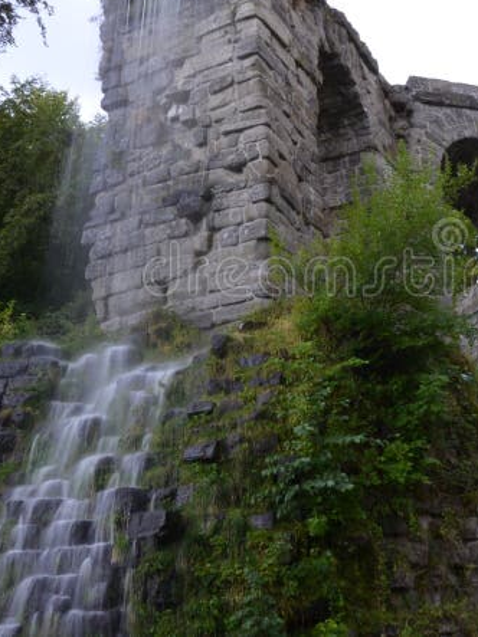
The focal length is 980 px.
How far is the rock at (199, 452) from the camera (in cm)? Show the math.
Opposite edges: (183, 453), (219, 450)
True span ~ 22.6 cm
Span in the image = sqrt((219 - 183)**2 + (453 - 450)**2) = 36 px
Depth = focal length * true span / span in the image = 980 * 22.6 / 36 = 615.2 cm
